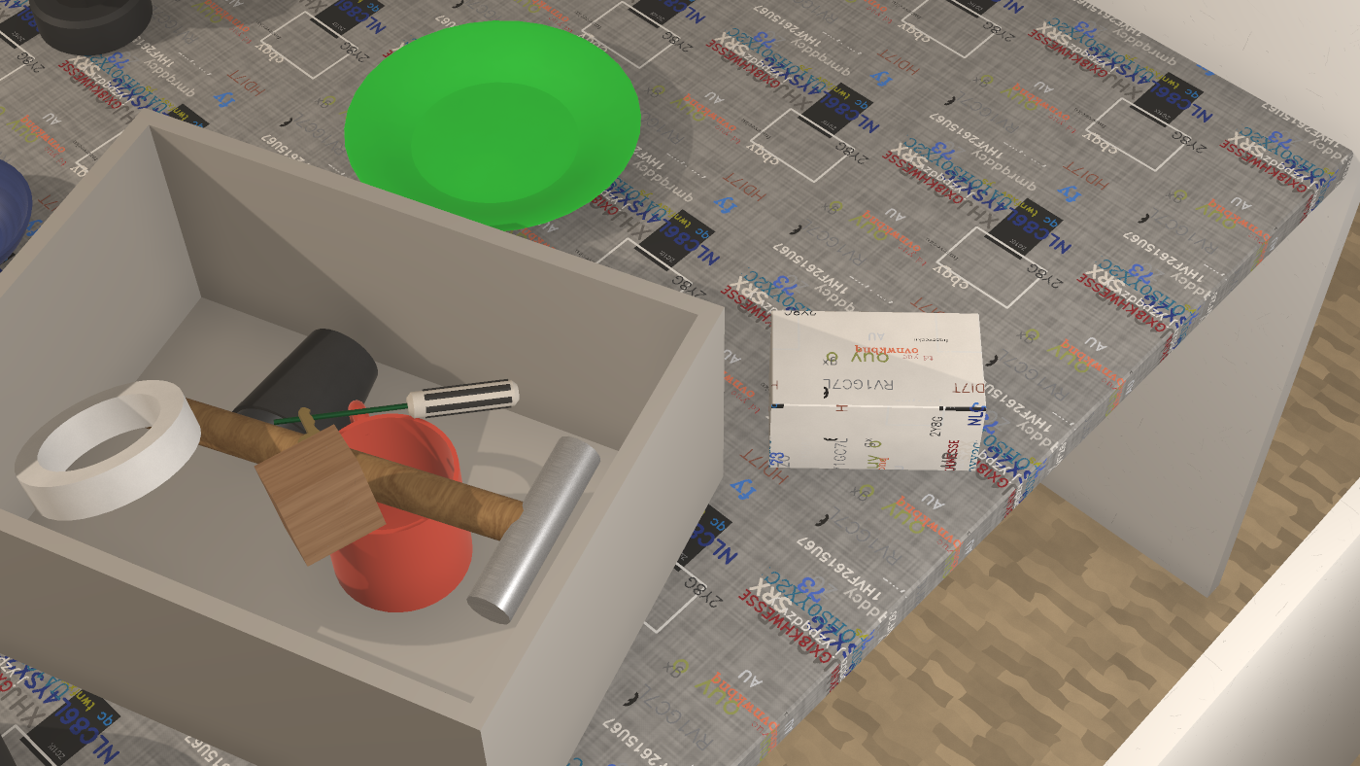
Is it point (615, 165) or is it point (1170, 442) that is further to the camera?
point (1170, 442)

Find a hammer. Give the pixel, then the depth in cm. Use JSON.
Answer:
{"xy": [445, 501], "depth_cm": 115.3}

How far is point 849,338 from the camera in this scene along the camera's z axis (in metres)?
1.302

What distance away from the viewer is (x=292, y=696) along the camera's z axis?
109.4cm

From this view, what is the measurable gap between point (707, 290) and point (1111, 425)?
626 mm

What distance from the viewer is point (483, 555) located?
4.206 feet

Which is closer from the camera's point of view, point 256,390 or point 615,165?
point 256,390

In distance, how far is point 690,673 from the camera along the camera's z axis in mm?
1232

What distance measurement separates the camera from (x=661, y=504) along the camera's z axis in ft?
3.937

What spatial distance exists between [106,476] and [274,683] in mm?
159

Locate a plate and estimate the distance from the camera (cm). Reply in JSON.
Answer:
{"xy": [494, 122], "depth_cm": 151.2}

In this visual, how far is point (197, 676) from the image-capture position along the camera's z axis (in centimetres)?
113.2

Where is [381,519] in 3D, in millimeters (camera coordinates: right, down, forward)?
(-167, 77, 1150)

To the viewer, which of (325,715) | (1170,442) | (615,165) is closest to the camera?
(325,715)

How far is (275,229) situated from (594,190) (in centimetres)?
24.3

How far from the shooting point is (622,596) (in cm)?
118.7

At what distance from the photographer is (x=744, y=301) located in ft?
4.625

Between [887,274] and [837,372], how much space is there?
0.527 feet

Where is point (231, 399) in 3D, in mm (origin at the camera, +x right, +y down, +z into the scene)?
(-297, 11, 1360)
